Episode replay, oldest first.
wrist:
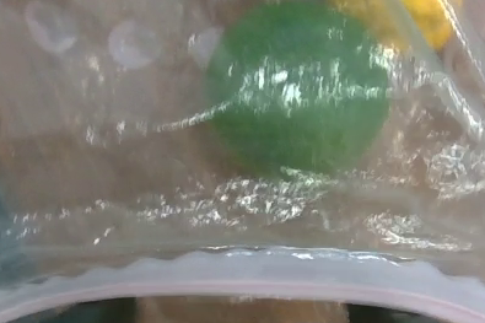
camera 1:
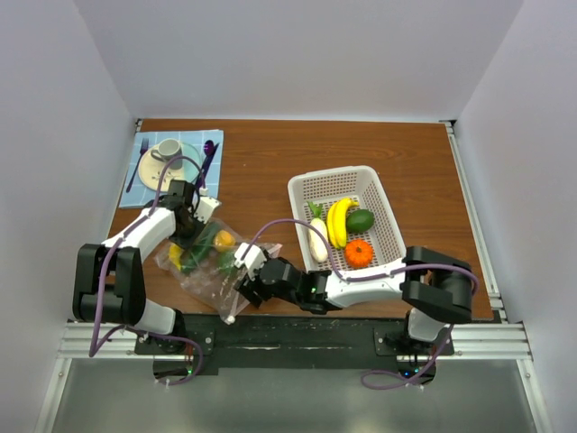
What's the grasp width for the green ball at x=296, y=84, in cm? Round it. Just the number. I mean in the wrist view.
7
